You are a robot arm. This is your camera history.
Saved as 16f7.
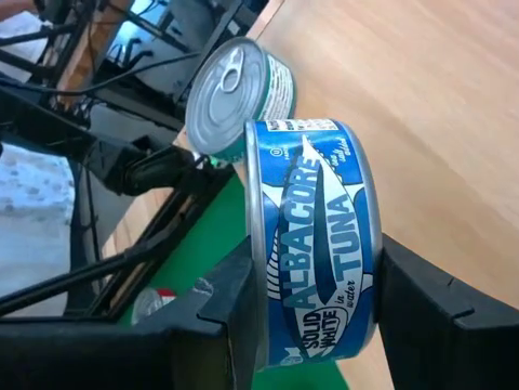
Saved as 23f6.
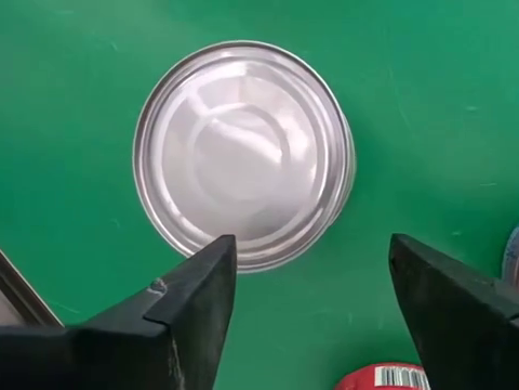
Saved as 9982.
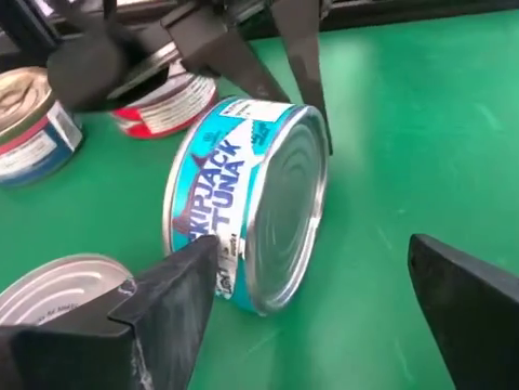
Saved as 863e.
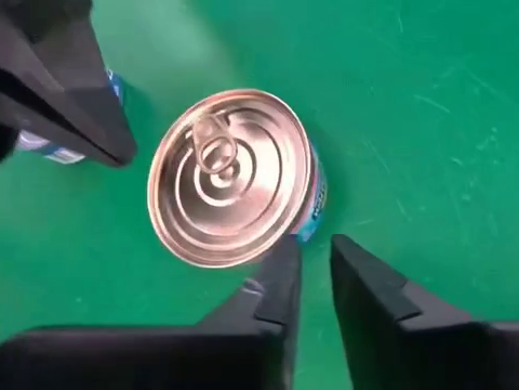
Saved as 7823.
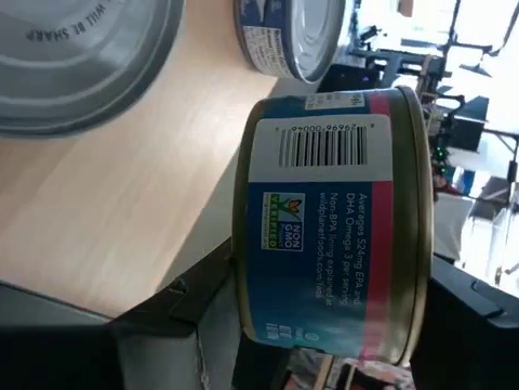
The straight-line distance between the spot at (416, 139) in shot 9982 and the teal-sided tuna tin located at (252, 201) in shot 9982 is 14 centimetres.
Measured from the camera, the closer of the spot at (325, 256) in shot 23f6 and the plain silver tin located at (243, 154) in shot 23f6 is the plain silver tin located at (243, 154) in shot 23f6.
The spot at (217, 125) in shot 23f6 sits 13 centimetres from the camera.
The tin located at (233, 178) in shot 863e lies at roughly 16 centimetres from the camera.
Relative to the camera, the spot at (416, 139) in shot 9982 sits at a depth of 20 centimetres.
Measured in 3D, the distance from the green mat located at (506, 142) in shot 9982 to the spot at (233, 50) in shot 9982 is 16 centimetres.
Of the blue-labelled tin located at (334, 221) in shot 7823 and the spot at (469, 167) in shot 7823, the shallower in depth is the blue-labelled tin located at (334, 221) in shot 7823.
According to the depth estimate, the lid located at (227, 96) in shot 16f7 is 25 centimetres from the camera.
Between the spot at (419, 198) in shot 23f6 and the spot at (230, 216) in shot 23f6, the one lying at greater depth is the spot at (419, 198) in shot 23f6.
